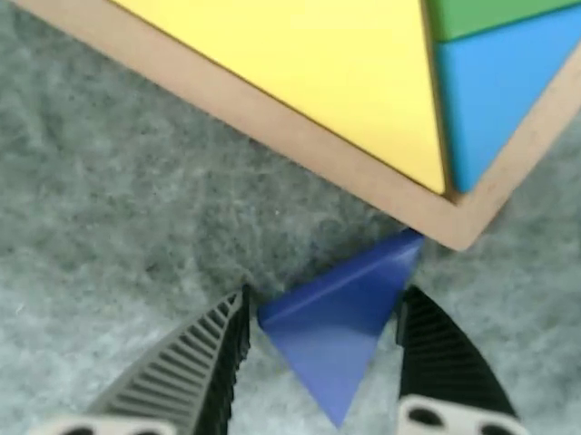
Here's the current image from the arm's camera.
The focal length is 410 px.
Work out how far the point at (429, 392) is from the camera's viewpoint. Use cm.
Roughly 8.1 centimetres from the viewpoint.
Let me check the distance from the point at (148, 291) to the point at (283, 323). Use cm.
About 4.0 centimetres.
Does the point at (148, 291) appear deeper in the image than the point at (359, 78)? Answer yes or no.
Yes
